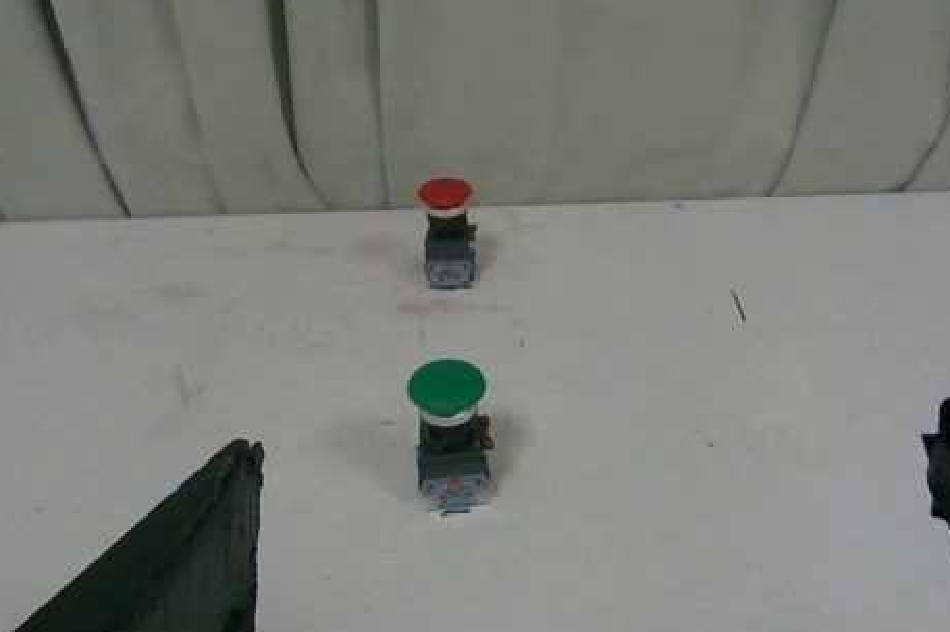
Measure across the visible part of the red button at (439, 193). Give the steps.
Physical size ≈ 3.7 cm
Endpoints: (418, 193), (470, 193)
Apparent size = 470 − 418 = 52 px
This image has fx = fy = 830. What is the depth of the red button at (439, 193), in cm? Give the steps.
Distance from the camera = focal length × physical size / apparent size = 830 × 3.7 / 52 = 59.1 cm
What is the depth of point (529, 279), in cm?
61.5
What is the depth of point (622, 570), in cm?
39.6
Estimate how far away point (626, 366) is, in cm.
52.8
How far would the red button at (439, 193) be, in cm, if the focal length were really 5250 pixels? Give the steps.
Distance from the camera = focal length × physical size / apparent size = 5250 × 3.7 / 52 = 373.6 cm
